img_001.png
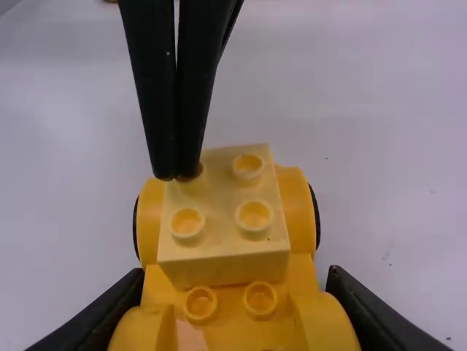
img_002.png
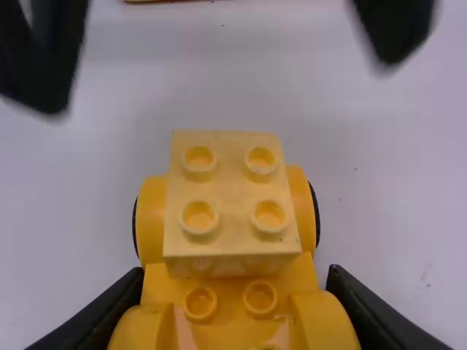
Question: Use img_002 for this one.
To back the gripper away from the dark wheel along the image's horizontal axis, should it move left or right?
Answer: right

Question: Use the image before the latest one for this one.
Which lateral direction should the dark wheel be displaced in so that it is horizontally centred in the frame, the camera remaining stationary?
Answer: left

